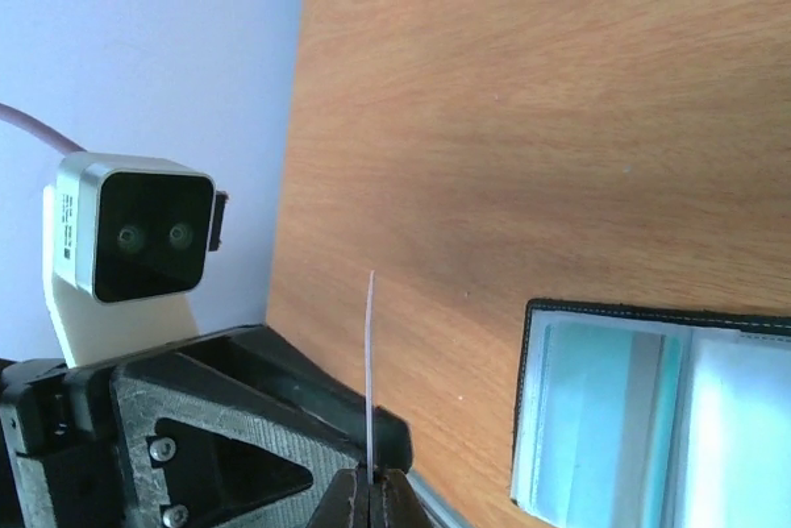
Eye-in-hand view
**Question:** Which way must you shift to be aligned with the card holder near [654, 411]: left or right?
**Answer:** Right.

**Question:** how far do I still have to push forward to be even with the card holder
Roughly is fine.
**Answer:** 8 centimeters.

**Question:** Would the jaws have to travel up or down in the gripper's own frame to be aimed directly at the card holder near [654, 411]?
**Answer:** Down.

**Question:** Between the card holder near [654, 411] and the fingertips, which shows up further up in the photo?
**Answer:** The card holder near [654, 411].

